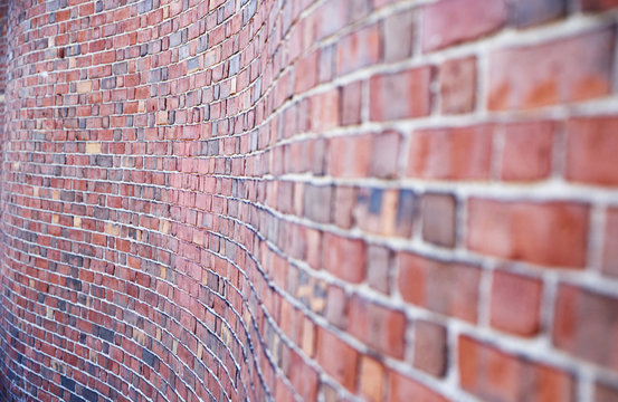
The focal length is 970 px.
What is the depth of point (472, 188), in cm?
100.7
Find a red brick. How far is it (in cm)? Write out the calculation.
Pixel: (552, 72)
Endpoints: (488, 87), (611, 57)
Size in the image = √((611 − 488)² + (87 − 57)²) = 127 px
True size ≈ 12.0 cm
Depth = focal length × true size / size in the image = 970 × 12.0 / 127 = 91.7 cm
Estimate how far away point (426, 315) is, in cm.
107.6
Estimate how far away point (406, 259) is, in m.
1.116
